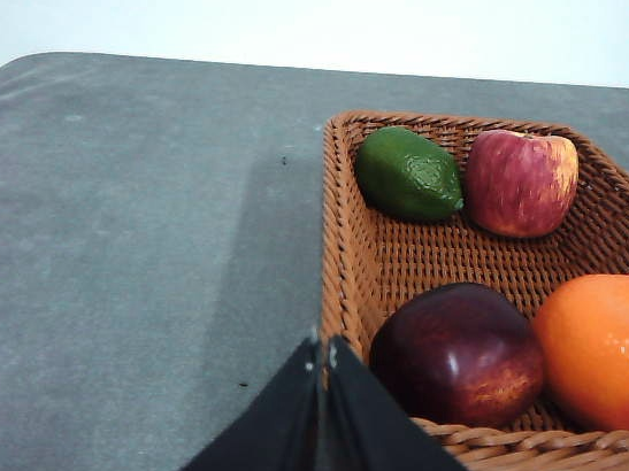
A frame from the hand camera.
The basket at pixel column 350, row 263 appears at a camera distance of 23.9 cm.
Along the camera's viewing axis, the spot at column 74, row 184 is 41.3 cm out.
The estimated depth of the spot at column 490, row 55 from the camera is 69.0 cm.
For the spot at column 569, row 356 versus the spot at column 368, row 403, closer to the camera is the spot at column 368, row 403.
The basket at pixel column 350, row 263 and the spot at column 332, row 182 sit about 7.9 cm from each other.
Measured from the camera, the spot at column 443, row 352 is 19.6 cm away.
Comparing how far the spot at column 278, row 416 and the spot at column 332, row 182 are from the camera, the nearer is the spot at column 278, row 416.
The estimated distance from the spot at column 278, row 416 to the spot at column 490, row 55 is 70.2 cm.
